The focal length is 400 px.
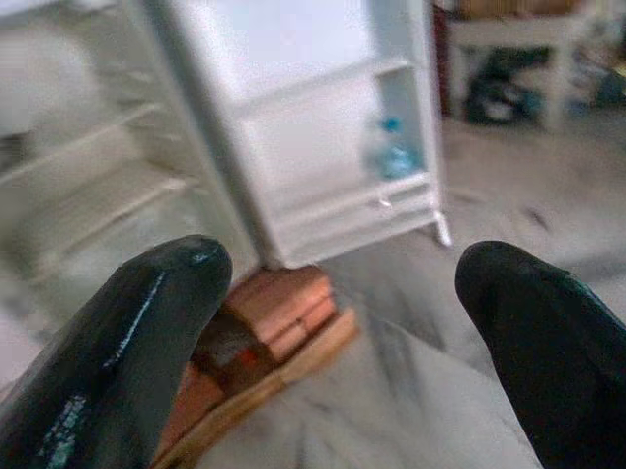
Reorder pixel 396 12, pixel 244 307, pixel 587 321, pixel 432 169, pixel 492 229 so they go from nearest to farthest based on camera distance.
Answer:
pixel 587 321, pixel 396 12, pixel 432 169, pixel 244 307, pixel 492 229

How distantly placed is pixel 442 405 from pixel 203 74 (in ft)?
2.520

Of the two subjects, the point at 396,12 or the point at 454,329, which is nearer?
the point at 396,12

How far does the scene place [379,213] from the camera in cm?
82.1

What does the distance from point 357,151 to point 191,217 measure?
39.8 cm

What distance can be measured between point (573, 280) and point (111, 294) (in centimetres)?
7.9

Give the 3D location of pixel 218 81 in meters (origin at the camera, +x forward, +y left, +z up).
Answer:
(0.617, 0.144, 0.234)

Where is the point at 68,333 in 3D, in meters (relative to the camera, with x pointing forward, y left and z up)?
(0.061, 0.037, -0.015)

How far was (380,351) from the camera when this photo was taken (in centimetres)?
95.6

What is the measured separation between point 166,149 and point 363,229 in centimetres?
46.8

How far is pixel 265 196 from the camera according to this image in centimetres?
76.6

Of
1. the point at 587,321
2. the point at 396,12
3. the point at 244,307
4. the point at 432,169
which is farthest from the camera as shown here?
the point at 244,307

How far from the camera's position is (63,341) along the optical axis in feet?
0.198

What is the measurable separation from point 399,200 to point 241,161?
32.3cm

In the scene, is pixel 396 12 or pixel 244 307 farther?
pixel 244 307

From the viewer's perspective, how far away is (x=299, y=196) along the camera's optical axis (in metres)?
0.857

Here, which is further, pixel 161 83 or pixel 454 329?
pixel 454 329

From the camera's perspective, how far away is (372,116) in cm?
78.5

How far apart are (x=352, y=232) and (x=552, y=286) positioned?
0.761 metres

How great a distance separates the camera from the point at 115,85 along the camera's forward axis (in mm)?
875

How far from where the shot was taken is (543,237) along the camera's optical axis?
110.3 cm

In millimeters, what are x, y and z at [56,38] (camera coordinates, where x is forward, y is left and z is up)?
(829, 524, 402)

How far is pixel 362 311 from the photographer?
41.75 inches
